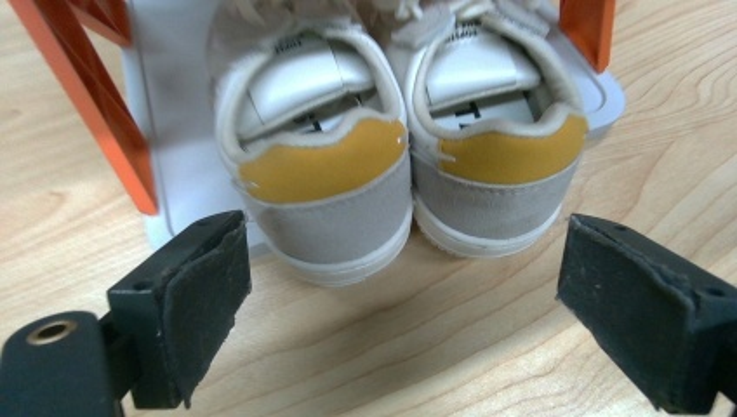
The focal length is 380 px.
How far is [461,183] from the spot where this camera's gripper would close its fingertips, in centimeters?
2.6

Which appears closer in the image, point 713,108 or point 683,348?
point 683,348

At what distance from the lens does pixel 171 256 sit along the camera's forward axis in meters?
0.072

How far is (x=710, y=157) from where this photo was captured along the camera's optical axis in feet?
0.629

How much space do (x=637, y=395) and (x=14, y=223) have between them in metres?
0.281

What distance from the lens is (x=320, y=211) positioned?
0.379 feet

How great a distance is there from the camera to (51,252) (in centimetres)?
17.0

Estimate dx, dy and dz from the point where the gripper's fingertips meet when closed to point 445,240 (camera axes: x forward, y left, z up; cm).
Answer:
(3.1, -2.0, -0.5)

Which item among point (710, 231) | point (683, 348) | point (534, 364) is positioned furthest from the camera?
point (710, 231)

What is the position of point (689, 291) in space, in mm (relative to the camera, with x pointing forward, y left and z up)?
(62, -53, -14)

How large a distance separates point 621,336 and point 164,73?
229mm

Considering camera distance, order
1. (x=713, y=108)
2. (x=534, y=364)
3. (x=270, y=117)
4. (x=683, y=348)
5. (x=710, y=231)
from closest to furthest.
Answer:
(x=683, y=348)
(x=270, y=117)
(x=534, y=364)
(x=710, y=231)
(x=713, y=108)

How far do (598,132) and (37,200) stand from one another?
28.1 centimetres

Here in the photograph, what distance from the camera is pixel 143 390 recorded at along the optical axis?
2.59 inches

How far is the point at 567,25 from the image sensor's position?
0.209m

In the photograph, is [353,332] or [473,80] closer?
[473,80]

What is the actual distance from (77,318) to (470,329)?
0.135 meters

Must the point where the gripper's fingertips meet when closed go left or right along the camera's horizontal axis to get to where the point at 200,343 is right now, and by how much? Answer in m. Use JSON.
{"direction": "left", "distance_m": 0.042}

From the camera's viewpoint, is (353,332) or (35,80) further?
(35,80)

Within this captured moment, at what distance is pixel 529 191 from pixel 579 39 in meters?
0.139

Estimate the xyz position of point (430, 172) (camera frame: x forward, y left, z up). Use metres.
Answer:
(0.127, -0.021, 0.012)

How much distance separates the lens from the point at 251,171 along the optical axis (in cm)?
11.0

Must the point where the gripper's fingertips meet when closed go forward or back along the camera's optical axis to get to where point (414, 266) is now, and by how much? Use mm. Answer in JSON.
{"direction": "forward", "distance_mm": 54}

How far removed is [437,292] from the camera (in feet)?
0.535

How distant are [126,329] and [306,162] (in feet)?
0.198

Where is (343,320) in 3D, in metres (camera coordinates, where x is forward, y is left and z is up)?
(0.158, 0.011, -0.047)

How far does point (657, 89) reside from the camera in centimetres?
21.1
